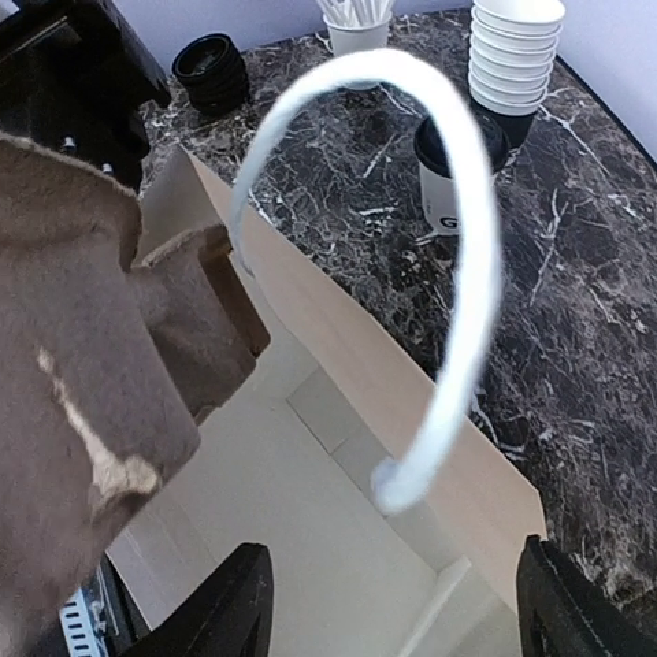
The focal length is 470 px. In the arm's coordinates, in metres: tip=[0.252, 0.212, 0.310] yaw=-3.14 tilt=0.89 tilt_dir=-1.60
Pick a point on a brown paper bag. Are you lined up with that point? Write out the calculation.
Brown paper bag: pixel (416, 582)
Where the gripper would land if it went straight down: (385, 544)
Error right in the image ≈ 0.026 m
Error up in the image ≈ -0.033 m
Image right, in the arm's axes = (cos(yaw), sin(yaw)) = (cos(-3.14), sin(-3.14)) = (-1.000, -0.002)
Image up, in the arm's axes = (-sin(yaw), cos(yaw)) = (0.002, -1.000)
Move = error right × image right + error up × image up = 0.026 × (-1.000, -0.002) + (-0.033) × (0.002, -1.000) = (-0.026, 0.033) m
Goal = tip + move = (0.252, 0.212) + (-0.026, 0.033) = (0.226, 0.245) m
Distance to move = √((-0.026)² + 0.033²) = 0.042 m
Lined up (within 0.02 m)? 0.042 ≥ 0.02, so no
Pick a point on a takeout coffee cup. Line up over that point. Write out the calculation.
Takeout coffee cup: pixel (435, 177)
Where the gripper would land if it went straight down: (385, 544)
Error right in the image ≈ 0.044 m
Error up in the image ≈ 0.308 m
Image right, in the arm's axes = (cos(yaw), sin(yaw)) = (cos(-3.14), sin(-3.14)) = (-1.000, -0.002)
Image up, in the arm's axes = (-sin(yaw), cos(yaw)) = (0.002, -1.000)
Move = error right × image right + error up × image up = 0.044 × (-1.000, -0.002) + 0.308 × (0.002, -1.000) = (-0.043, -0.308) m
Goal = tip + move = (0.252, 0.212) + (-0.043, -0.308) = (0.209, -0.096) m
Distance to move = √((-0.043)² + (-0.308)²) = 0.311 m
Lined up before the move (within 0.02 m)? 0.311 ≥ 0.02, so no
